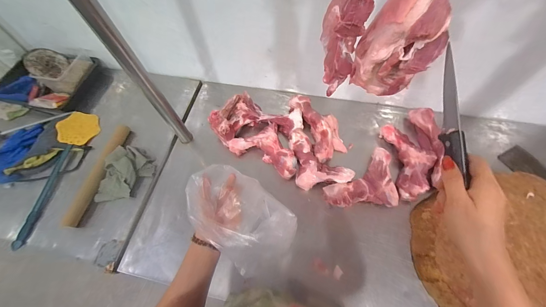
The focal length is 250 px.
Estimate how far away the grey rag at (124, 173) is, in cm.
90.1
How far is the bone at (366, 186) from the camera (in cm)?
82.9
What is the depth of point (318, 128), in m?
0.900
